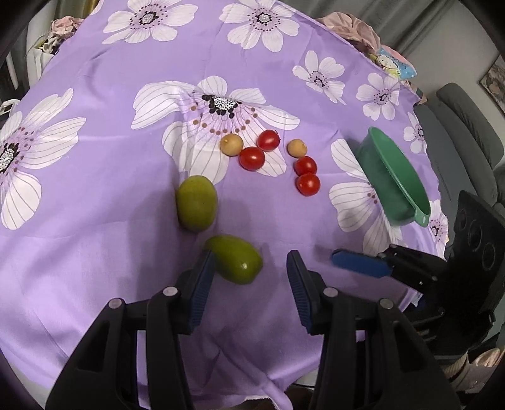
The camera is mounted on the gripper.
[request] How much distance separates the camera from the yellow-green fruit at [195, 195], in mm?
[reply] ~139 mm
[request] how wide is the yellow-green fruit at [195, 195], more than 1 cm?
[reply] Yes
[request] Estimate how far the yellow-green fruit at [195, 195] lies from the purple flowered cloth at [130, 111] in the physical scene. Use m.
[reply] ~0.152 m
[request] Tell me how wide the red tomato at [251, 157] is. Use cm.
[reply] ~2.9 cm
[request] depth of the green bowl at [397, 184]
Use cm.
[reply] ~22.3 cm
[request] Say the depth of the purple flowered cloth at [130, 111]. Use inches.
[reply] ~6.9 in
